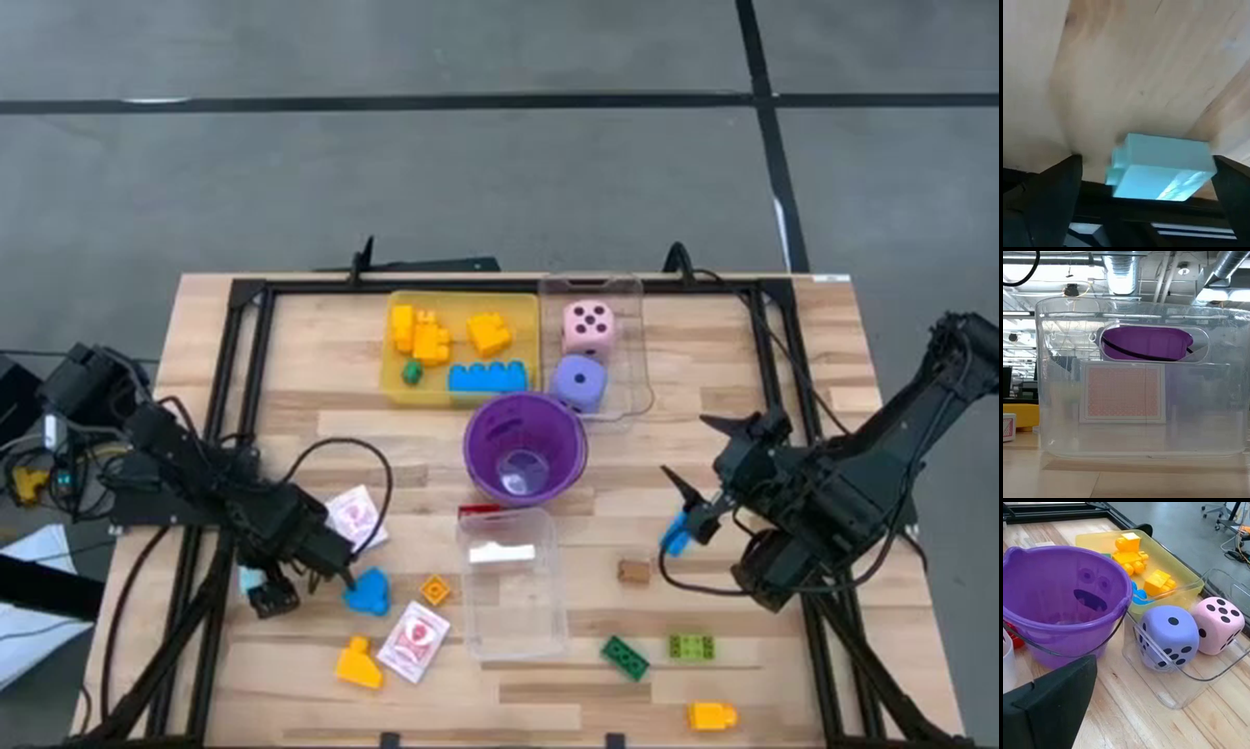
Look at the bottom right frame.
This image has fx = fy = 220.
Compared with the jaws, the pink die seen at (x=1220, y=625) is off to the right.
Right now, the purple die seen at (x=1169, y=636) is 21.3 centimeters from the gripper tips.
The forward offset of the pink die seen at (x=1220, y=625) from the gripper's fingertips along the tool axis is 25.4 centimeters.
